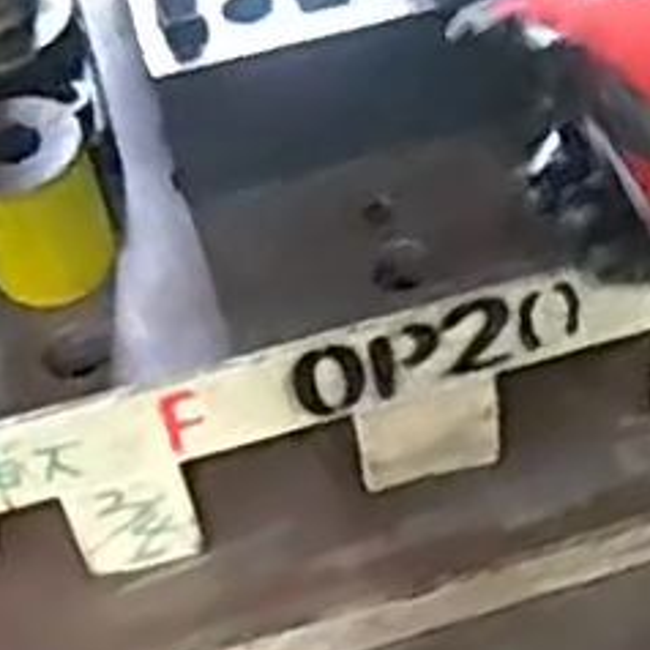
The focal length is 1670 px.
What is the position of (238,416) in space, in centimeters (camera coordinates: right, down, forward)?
(-2.8, 3.0, 55.1)

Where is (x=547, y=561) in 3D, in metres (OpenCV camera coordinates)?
(0.079, 0.084, 0.594)

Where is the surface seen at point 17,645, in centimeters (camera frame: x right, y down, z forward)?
(-10.5, 11.0, 59.2)

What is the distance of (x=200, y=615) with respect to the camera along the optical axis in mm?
590

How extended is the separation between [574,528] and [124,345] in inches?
6.96

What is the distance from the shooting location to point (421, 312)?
53.9 cm

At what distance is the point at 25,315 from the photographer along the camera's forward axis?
0.545 metres

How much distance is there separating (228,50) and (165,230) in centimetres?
6.4

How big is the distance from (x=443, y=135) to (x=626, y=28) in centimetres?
15.2

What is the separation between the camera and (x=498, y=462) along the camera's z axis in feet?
1.976

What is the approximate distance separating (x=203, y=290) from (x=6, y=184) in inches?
2.83

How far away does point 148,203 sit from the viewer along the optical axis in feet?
1.867

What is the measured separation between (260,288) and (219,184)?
3.7 cm

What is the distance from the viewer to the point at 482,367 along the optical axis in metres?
0.563

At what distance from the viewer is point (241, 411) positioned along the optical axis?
55.0 cm

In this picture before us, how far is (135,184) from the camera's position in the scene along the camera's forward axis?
576mm

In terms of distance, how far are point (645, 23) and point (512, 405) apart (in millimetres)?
223

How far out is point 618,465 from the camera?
60.2 centimetres
